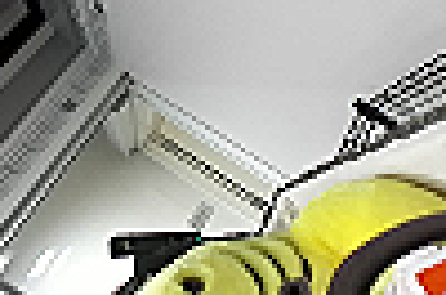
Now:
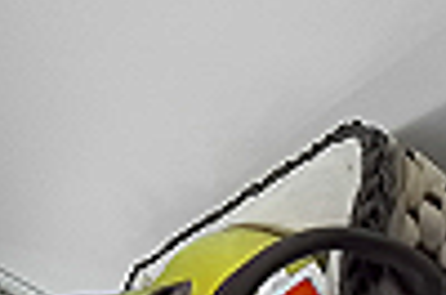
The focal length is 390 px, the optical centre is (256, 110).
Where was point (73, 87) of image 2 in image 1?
out of view
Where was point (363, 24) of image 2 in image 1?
out of view
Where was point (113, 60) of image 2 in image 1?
out of view
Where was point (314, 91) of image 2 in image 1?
out of view
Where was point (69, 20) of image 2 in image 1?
out of view
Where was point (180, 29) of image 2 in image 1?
out of view
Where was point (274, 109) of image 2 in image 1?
out of view
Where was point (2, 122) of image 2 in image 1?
out of view
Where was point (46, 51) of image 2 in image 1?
out of view
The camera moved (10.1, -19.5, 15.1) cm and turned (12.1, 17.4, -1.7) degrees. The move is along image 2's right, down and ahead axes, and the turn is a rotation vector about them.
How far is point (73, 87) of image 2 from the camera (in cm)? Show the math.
Match in image 1: out of view, so can't triangulate
Depth by eye: about 45.2 cm
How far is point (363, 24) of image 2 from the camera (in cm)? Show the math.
Match in image 1: out of view, so can't triangulate
Depth by eye: about 26.5 cm
